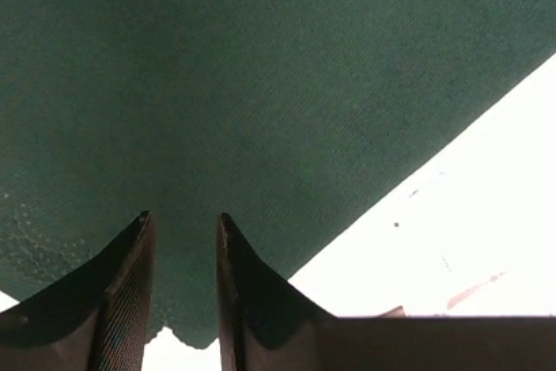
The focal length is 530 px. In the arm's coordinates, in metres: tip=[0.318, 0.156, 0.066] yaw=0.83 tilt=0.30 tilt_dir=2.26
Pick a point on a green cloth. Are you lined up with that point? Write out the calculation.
Green cloth: at (45, 37)
Spot straight below the gripper: (184, 145)
Gap right in the image ≈ -0.041 m
Gap up in the image ≈ 0.039 m
Image right, in the arm's axes = (cos(yaw), sin(yaw)) = (cos(0.83), sin(0.83)) = (0.675, 0.738)
Image up, in the arm's axes = (-sin(yaw), cos(yaw)) = (-0.738, 0.675)
Move = gap right × image right + gap up × image up = -0.041 × (0.675, 0.738) + 0.039 × (-0.738, 0.675) = (-0.056, -0.004) m
New position = tip + move = (0.318, 0.156) + (-0.056, -0.004) = (0.262, 0.152) m
Length of the move = √((-0.056)² + (-0.004)²) = 0.056 m
Lined up (within 0.02 m)? 0.056 ≥ 0.02, so no
